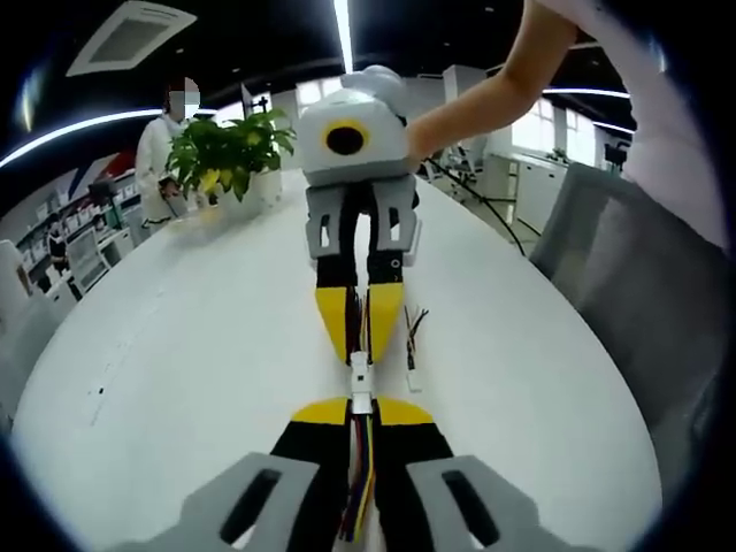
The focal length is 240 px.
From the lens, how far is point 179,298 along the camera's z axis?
0.974 feet

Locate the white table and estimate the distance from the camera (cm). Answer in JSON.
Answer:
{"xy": [173, 345], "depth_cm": 21.3}

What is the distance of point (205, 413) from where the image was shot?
0.480 feet

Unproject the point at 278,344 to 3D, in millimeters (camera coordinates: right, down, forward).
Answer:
(-83, 58, 213)

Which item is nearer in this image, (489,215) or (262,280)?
(262,280)

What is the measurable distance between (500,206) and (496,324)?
3.567m

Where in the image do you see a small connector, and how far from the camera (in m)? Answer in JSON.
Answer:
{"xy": [411, 351], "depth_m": 0.193}

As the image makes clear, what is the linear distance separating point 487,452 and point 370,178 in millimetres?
207

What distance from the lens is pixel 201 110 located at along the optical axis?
3.882m

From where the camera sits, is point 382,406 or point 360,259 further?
point 360,259

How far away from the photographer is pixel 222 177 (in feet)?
1.442

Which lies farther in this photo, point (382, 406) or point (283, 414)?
point (283, 414)

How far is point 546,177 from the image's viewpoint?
1.860 m

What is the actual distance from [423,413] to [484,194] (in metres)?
3.909

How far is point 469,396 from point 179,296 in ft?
1.339

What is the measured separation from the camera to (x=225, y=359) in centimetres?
19.8

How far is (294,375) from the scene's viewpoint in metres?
0.182

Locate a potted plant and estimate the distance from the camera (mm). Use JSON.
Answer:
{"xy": [236, 150], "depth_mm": 459}

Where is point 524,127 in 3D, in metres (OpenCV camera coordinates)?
(3.193, -3.150, 3.319)

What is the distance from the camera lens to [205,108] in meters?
3.860
